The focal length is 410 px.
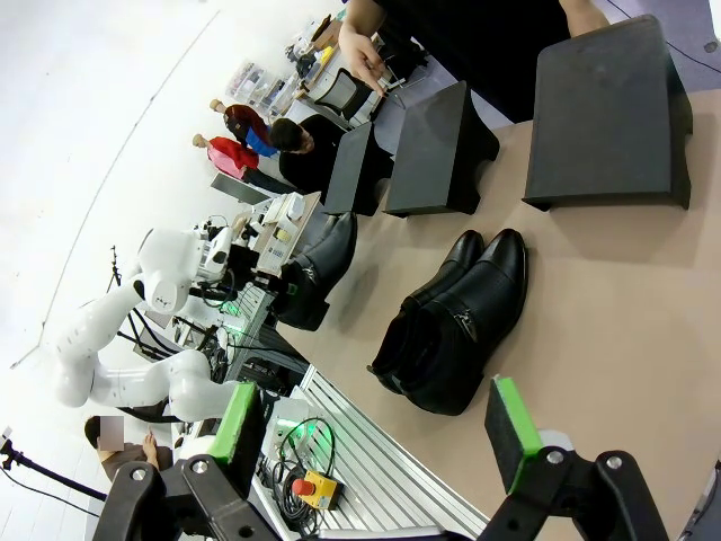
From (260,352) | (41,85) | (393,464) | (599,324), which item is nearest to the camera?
(599,324)

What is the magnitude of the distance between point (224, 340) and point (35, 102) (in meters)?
4.210

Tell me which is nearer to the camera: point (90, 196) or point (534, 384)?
point (534, 384)

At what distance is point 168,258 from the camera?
2.417ft

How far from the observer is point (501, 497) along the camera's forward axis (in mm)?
395

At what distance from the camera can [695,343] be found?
0.955ft

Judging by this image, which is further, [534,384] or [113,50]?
[113,50]

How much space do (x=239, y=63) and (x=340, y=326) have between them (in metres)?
4.880

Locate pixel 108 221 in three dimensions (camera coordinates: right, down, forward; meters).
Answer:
(-3.056, -0.689, 4.256)

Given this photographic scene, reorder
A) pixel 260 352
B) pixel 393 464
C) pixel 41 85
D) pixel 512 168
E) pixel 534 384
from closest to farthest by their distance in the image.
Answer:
pixel 534 384, pixel 512 168, pixel 393 464, pixel 260 352, pixel 41 85

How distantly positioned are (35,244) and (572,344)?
5.428 meters

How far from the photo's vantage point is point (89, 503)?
8.643ft

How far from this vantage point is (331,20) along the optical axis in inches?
153.92

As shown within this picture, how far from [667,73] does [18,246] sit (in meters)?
5.651

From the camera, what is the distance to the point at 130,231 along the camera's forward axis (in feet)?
14.442

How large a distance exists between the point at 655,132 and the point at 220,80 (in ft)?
17.142

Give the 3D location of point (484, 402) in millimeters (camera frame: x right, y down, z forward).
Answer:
(157, 158, 488)

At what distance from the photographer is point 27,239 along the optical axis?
3.758 meters

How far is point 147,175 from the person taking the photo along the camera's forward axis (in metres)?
4.372

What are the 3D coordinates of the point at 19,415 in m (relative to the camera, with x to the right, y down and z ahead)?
(-3.490, 1.398, 2.932)

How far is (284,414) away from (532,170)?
0.885m

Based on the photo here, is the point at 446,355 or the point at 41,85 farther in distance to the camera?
the point at 41,85

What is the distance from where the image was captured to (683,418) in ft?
0.890
